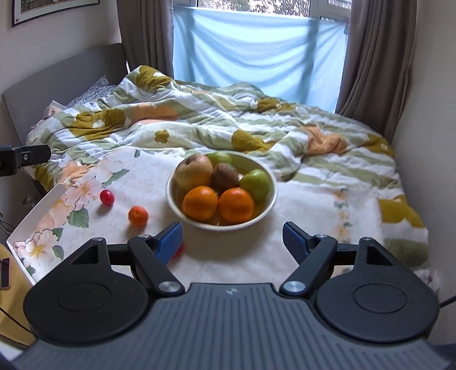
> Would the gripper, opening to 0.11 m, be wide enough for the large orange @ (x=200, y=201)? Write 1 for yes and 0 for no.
1
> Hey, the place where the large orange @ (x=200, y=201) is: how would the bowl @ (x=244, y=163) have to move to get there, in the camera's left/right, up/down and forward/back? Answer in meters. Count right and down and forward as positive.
(-0.072, 0.062, -0.118)
